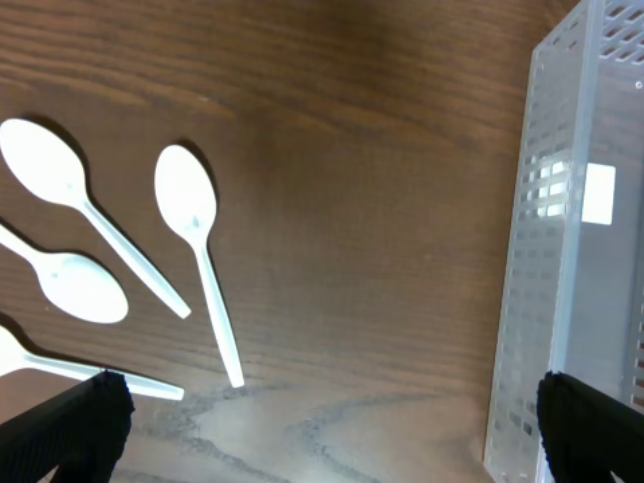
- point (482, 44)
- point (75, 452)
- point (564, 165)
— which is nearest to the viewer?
point (75, 452)

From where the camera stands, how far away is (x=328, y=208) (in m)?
0.311

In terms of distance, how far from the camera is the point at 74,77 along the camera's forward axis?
0.298 m

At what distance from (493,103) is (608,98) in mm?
93

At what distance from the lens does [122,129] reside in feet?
0.984

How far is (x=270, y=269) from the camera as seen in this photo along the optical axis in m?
0.306

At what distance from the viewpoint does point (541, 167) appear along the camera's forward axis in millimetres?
285

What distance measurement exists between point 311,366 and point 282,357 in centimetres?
2.2

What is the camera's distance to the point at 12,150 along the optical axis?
287 millimetres

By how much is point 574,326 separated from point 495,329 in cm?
6.4

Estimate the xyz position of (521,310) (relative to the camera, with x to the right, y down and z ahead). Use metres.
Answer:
(0.131, 0.046, 0.284)

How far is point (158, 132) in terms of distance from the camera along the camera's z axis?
11.90 inches

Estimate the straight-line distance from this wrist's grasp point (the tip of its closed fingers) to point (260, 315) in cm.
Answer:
21.5

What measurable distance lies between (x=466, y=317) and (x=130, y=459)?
0.254m

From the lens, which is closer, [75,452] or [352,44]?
[75,452]

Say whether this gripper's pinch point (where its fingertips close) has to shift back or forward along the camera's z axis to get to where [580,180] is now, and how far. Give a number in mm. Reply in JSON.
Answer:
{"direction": "forward", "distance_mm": 141}

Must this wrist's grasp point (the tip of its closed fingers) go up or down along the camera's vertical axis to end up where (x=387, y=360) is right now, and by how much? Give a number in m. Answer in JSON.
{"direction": "down", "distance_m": 0.051}

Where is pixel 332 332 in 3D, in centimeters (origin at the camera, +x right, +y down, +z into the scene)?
(0.7, 6.4, 30.9)

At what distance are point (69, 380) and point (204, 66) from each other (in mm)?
233

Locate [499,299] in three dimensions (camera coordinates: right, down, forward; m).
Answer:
(0.132, 0.043, 0.320)

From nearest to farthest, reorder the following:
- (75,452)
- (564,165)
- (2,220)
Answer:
(75,452) < (564,165) < (2,220)

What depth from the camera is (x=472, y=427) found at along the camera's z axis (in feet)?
1.039

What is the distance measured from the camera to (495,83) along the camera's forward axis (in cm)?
32.6

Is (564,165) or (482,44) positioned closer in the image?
(564,165)

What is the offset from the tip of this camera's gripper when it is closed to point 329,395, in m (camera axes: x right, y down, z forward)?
(0.005, 0.075, 0.213)

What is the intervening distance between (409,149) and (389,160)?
1.7 centimetres
